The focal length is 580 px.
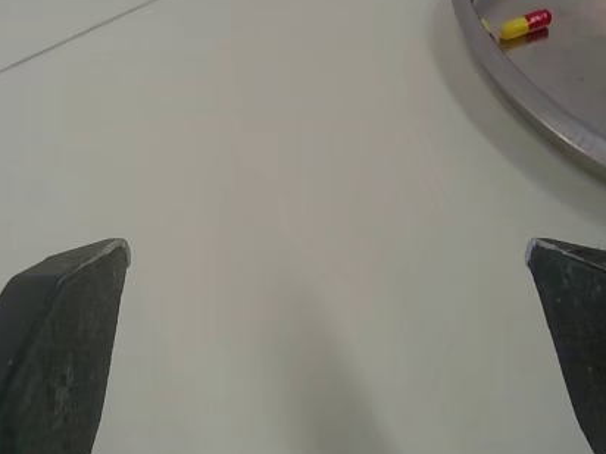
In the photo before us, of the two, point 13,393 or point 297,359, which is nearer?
point 13,393

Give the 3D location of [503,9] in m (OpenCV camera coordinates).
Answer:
(0.090, -0.097, 0.257)

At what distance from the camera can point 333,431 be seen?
0.179 metres

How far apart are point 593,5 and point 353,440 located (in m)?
0.204

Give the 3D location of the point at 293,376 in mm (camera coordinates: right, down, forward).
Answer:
(-3, 48, 189)

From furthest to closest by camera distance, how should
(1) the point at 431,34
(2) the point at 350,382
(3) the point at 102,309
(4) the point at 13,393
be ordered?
(1) the point at 431,34, (2) the point at 350,382, (3) the point at 102,309, (4) the point at 13,393

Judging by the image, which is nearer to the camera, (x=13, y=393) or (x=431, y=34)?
(x=13, y=393)

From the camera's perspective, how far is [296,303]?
20.1cm

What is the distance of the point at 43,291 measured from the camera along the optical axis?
0.071m

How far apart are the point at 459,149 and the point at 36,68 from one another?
228 millimetres

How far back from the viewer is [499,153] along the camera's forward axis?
0.219 m

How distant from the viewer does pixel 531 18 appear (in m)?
0.245

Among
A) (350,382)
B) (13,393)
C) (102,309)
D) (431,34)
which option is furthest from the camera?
(431,34)

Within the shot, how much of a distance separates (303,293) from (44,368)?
0.140 m

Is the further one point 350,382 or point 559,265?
point 350,382

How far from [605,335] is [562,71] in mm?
183

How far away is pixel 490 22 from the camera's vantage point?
0.255 m

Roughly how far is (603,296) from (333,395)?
0.377ft

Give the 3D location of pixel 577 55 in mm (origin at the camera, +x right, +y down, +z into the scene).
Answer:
(112, -71, 236)

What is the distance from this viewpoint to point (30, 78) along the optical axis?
302mm

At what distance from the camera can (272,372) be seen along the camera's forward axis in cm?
19.1

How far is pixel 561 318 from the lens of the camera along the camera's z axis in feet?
0.308

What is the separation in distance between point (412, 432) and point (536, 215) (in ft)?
0.280
